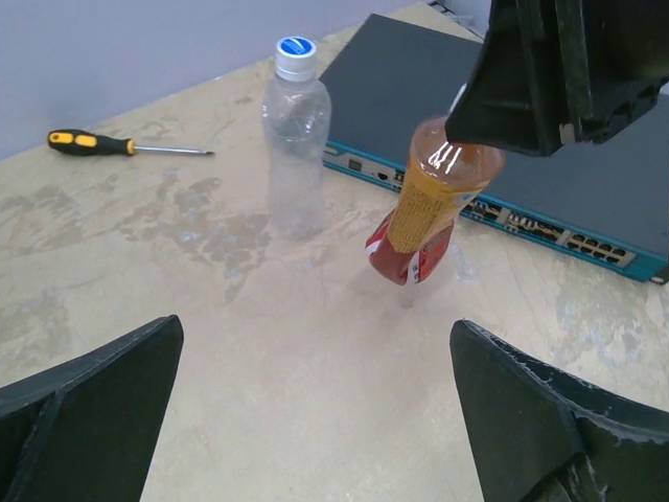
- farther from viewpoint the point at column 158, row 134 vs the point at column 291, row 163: The point at column 158, row 134.
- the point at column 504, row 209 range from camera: 490 mm.
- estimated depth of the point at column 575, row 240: 479 mm.
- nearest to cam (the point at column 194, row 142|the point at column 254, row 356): The point at column 254, row 356.
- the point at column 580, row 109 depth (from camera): 185 mm.
